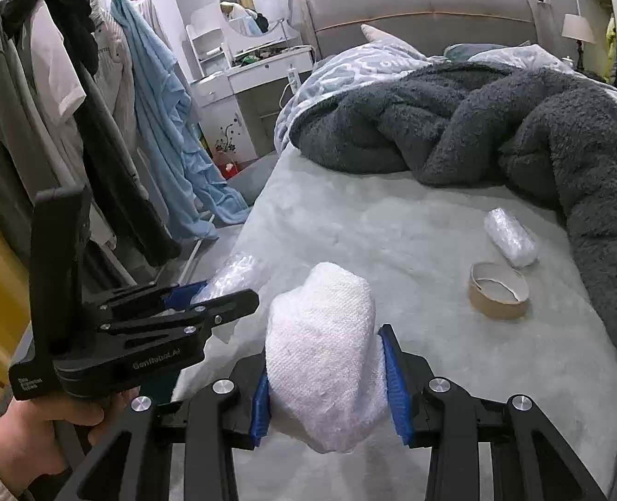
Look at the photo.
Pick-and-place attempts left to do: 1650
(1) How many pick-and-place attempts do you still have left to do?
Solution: I have 1650 pick-and-place attempts left to do.
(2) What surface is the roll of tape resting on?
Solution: It is resting on a bed with a light grey cover.
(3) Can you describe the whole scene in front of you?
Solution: I'm looking across a bedroom, with my gripper holding a bunched white cloth and a second, hand-held black gripper on the left. A roll of tape and a clear-wrapped item lie ahead of me, with a rumpled dark grey blanket behind them. Clothes hang on the left, and a white dressing table with a mirror stands at the back.
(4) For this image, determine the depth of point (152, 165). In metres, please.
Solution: 1.011 m
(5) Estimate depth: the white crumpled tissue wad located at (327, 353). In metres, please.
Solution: 0.080 m
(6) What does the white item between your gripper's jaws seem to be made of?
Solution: Soft fabric, like towelling
